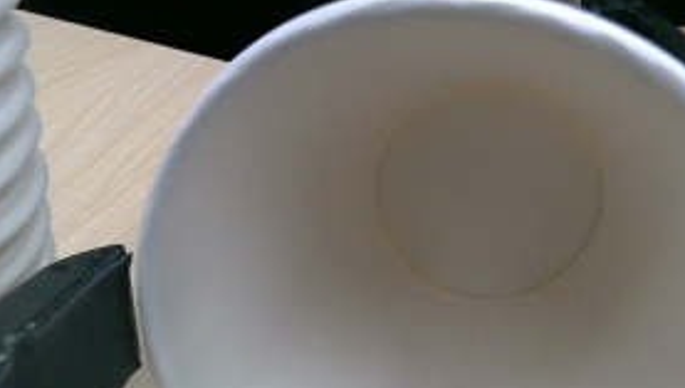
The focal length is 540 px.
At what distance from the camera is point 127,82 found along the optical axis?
46.1 cm

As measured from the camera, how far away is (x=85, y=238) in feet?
0.945

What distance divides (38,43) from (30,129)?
17.48 inches

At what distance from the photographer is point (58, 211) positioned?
30.3 cm

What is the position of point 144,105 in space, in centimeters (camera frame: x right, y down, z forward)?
(-15.8, -7.1, 43.2)

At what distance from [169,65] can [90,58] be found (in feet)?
0.226

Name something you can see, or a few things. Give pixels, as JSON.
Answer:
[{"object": "cup", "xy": [485, 191]}]

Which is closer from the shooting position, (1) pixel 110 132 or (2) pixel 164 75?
(1) pixel 110 132

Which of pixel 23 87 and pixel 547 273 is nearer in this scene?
pixel 547 273

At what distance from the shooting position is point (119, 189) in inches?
13.02

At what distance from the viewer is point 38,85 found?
43.4 centimetres

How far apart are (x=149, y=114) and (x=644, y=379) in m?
0.408

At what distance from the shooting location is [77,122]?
0.393 m

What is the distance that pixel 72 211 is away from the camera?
305mm

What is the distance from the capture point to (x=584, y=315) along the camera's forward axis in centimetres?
8.2

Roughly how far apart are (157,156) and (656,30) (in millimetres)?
305

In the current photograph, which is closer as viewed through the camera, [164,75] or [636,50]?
[636,50]

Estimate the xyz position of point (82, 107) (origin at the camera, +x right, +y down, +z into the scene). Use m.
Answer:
(-0.198, -0.066, 0.413)
